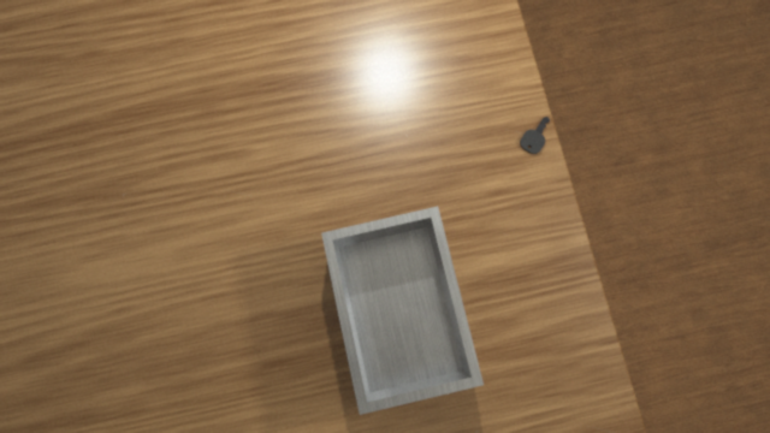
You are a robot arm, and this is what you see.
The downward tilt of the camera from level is 79°.
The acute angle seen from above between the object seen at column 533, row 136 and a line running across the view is 57°.
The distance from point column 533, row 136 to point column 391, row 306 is 22.0 cm.
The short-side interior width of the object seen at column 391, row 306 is 8.7 cm.
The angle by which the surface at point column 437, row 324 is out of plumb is 90°.
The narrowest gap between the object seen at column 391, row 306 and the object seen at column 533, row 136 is 11.6 cm.
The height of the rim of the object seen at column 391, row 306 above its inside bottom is 5.0 cm.
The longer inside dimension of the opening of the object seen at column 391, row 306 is 13.6 cm.
